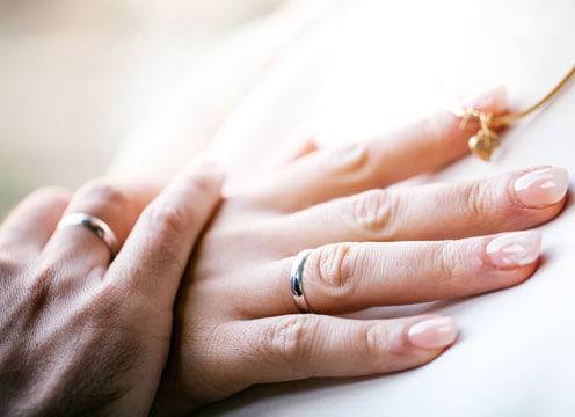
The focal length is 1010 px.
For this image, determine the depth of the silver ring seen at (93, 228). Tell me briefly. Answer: About 31.3 centimetres.
